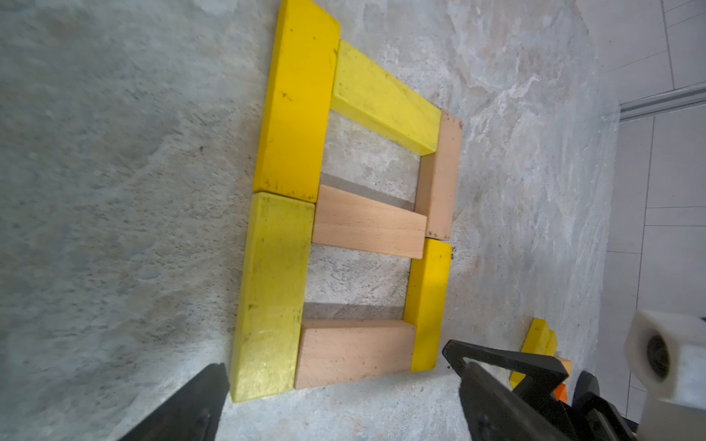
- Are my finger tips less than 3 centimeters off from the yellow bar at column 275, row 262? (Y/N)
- N
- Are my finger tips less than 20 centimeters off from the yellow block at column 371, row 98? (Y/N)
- Y
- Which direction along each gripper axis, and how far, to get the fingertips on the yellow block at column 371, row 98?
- right 1.6 centimeters / up 8.8 centimeters / forward 9.5 centimeters
